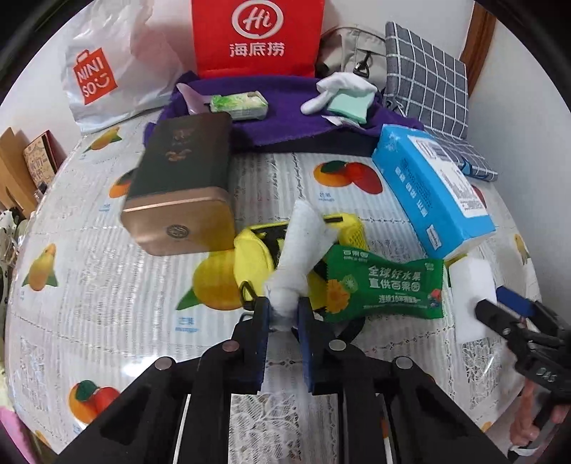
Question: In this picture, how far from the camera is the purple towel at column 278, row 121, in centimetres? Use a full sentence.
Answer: From the viewpoint of this photo, the purple towel at column 278, row 121 is 27.2 centimetres away.

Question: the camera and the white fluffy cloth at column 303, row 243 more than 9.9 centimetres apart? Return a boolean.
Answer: True

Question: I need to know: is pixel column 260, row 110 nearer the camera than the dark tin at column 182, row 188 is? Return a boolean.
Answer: False

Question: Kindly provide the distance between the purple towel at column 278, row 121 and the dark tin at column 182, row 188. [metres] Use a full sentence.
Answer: The estimated distance from the dark tin at column 182, row 188 to the purple towel at column 278, row 121 is 0.212 metres.

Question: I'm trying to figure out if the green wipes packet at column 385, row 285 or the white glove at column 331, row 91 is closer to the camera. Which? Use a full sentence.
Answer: In the comparison between the green wipes packet at column 385, row 285 and the white glove at column 331, row 91, the closer to the camera is the green wipes packet.

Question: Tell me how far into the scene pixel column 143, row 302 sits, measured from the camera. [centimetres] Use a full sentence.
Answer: In camera coordinates, pixel column 143, row 302 has a depth of 14.5 centimetres.

